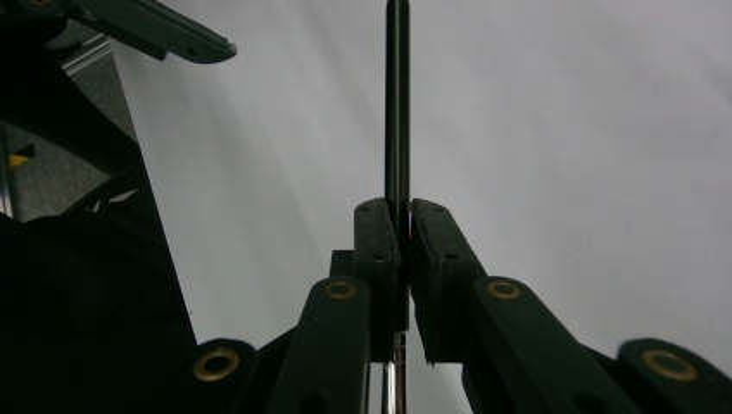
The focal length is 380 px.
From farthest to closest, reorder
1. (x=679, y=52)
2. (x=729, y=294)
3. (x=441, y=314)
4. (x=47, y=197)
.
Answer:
(x=47, y=197) > (x=679, y=52) > (x=729, y=294) > (x=441, y=314)

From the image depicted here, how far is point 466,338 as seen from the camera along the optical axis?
0.246 feet

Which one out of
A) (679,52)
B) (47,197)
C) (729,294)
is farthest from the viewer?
(47,197)

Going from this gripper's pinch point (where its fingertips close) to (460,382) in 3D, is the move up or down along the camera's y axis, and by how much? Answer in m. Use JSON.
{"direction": "down", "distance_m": 0.076}

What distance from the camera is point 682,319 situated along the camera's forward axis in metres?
0.166

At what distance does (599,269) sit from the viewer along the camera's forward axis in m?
0.177

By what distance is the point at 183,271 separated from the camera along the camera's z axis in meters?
0.215

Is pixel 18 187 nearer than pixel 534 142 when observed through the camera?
No

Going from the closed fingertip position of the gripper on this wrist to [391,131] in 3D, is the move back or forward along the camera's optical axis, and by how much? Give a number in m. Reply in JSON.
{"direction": "back", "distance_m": 0.022}

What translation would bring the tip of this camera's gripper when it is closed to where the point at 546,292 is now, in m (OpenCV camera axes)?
(0.078, 0.034, 0.066)

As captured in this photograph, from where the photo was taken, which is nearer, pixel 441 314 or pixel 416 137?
pixel 441 314

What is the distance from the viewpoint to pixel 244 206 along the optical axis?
0.220 m

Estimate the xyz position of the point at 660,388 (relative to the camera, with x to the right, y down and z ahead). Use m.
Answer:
(0.039, 0.024, 0.049)

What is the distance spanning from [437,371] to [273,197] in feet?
0.419

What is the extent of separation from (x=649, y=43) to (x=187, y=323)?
0.323m

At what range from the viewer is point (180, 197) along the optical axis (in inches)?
9.01

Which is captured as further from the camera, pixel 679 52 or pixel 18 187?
pixel 18 187

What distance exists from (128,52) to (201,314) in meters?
0.198

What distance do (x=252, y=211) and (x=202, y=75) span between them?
0.346 ft

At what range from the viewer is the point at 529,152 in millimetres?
197

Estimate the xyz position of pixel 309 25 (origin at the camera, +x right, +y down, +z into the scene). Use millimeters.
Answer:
(-36, -119, 245)

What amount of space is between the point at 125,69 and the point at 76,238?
0.135 metres

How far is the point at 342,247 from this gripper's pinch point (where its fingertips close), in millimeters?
93

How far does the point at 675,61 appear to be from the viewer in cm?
19.5

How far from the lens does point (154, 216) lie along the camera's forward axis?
0.307 m

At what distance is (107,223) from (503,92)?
1.028 ft

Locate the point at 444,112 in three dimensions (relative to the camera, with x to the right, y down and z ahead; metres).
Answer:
(0.045, -0.053, 0.212)
